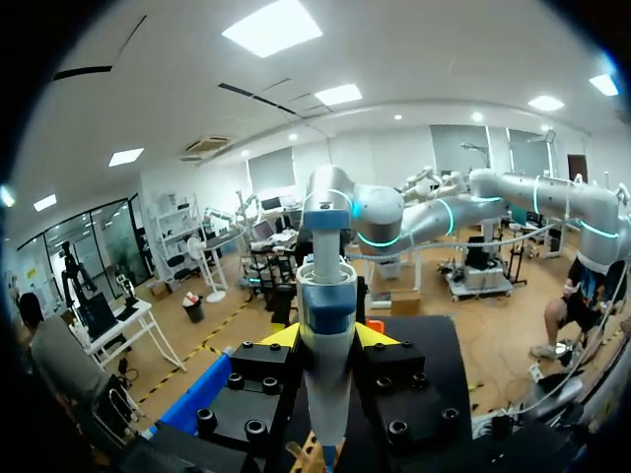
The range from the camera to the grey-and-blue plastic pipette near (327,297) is 3.1 in.
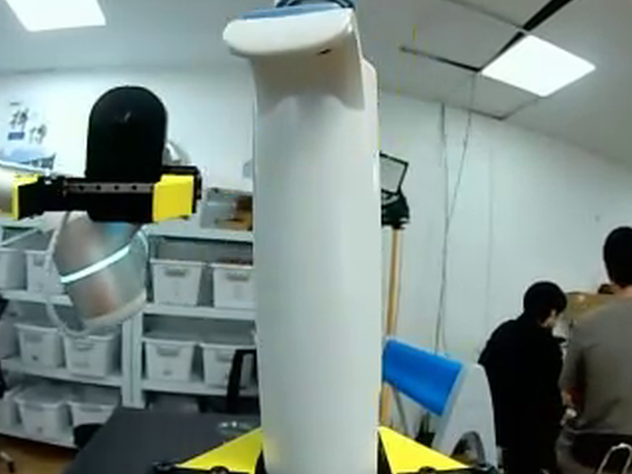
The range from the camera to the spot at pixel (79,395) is 82.3 in.
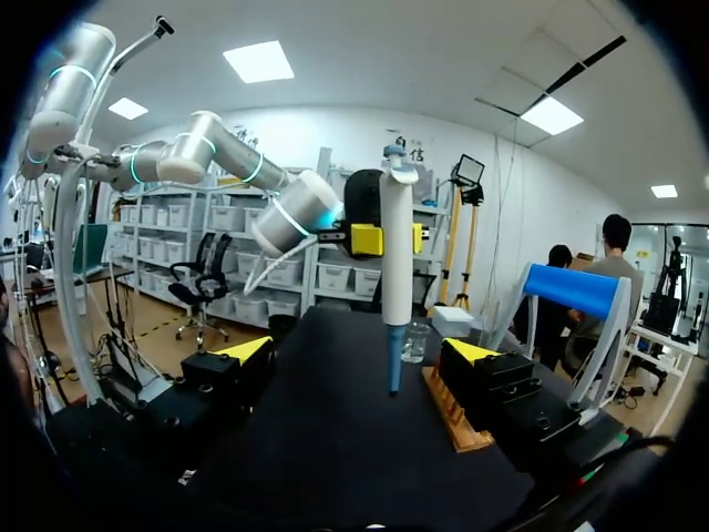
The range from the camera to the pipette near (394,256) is 6.9 in.
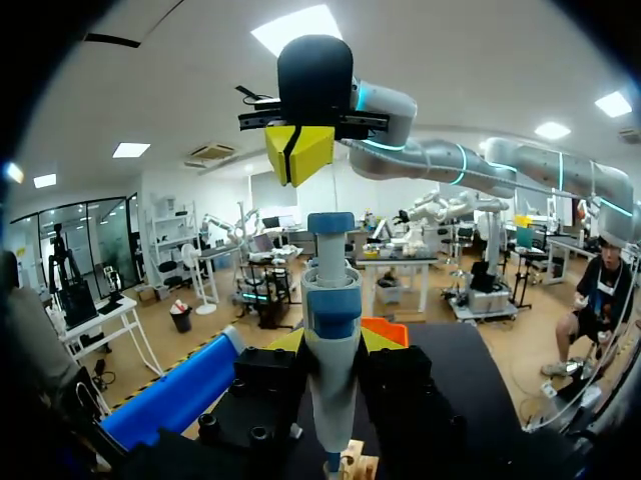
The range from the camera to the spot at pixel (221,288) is 135.5 in.
